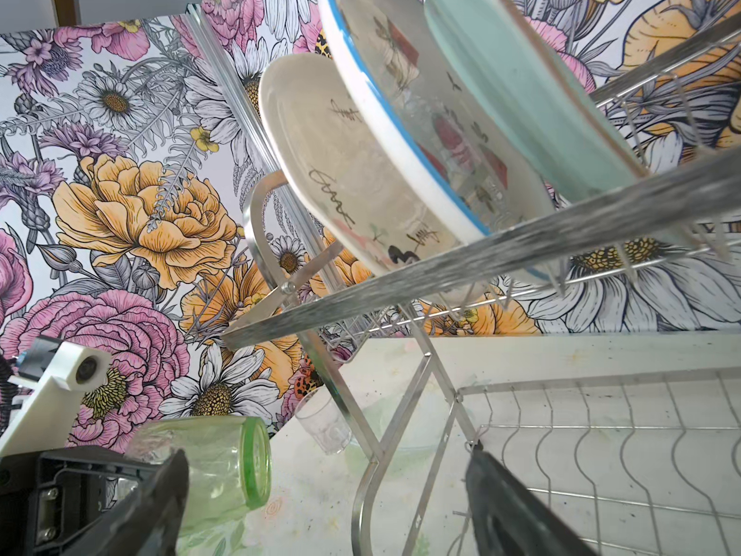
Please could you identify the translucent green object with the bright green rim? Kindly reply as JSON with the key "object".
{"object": "green glass vessel"}

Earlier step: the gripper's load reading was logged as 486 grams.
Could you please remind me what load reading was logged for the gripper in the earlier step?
486 grams

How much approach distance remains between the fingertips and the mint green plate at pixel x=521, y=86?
0.054 meters

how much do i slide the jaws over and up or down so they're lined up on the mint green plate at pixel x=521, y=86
0.063 meters right, then 0.096 meters up

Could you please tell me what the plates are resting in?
A metal dish rack

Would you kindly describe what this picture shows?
A metal dish rack holding several plates stands on a light surface in front of floral wallpaper, with a green glass vessel and a small clear glass nearby and parts of a robot or gripper at the edges.

